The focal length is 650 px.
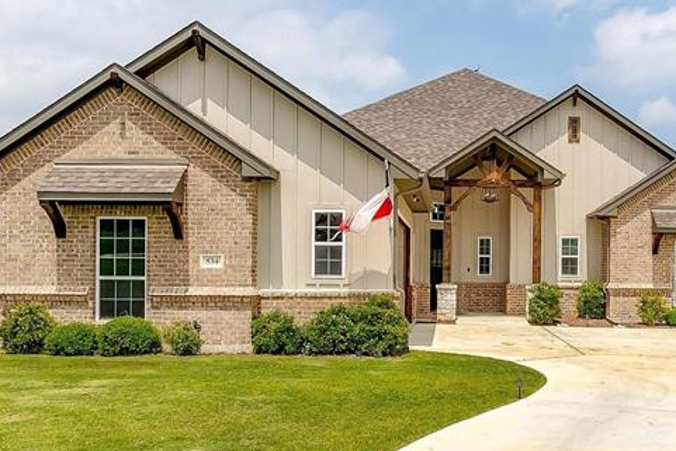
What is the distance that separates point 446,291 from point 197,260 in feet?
27.5

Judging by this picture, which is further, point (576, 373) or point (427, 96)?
point (427, 96)

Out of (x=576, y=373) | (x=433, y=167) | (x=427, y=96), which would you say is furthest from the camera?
(x=427, y=96)

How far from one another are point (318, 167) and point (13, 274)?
7004mm

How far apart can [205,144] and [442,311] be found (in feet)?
29.7

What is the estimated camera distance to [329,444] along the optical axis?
720 centimetres

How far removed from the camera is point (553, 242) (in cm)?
2113

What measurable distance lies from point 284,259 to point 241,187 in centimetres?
184

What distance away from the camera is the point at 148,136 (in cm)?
1594

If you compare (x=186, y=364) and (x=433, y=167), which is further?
(x=433, y=167)

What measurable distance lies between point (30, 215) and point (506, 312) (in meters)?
14.3

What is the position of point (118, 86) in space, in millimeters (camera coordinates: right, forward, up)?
(-4619, 16087, 3017)

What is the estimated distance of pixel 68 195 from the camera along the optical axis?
15.1 metres

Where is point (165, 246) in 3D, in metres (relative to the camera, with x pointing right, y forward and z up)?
(-3.61, 15.43, -0.51)

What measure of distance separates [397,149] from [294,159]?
32.0 ft

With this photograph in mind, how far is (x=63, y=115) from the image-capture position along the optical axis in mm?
16327

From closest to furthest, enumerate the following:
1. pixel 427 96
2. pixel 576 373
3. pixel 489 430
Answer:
pixel 489 430 → pixel 576 373 → pixel 427 96

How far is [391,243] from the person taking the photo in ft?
49.5

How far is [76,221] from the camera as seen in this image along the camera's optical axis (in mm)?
15872

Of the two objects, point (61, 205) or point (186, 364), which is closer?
point (186, 364)

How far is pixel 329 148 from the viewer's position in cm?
1555

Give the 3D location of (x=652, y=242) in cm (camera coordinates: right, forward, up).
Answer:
(1003, 1915, -49)

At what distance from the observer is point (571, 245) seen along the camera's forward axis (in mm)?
21076
